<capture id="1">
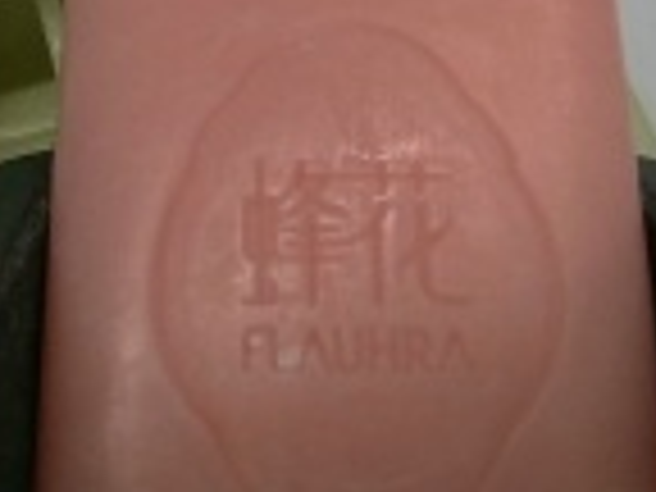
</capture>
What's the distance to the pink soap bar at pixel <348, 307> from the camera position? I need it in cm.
6.8 cm

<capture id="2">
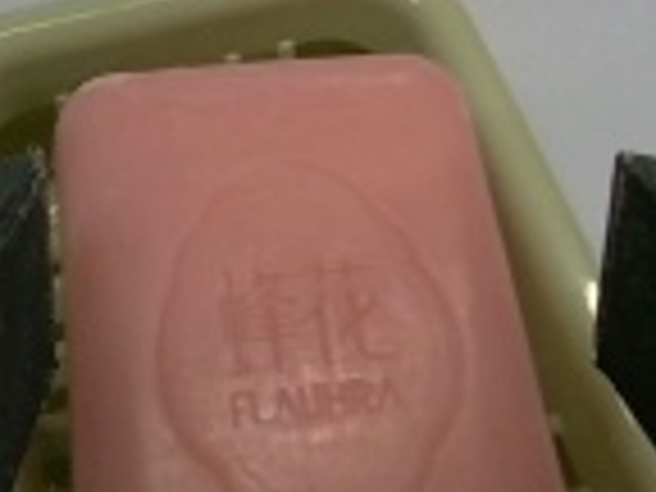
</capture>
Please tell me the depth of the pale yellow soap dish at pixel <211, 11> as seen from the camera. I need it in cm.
14.1 cm

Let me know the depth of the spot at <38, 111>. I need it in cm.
14.1 cm

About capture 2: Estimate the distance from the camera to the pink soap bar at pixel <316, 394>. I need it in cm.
8.7 cm

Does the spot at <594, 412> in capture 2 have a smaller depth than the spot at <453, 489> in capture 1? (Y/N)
N

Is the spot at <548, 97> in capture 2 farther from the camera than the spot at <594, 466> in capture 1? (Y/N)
Y

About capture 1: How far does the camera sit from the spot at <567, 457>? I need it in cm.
7.0 cm

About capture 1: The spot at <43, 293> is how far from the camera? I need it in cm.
7.6 cm

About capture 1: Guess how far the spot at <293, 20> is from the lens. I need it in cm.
7.3 cm

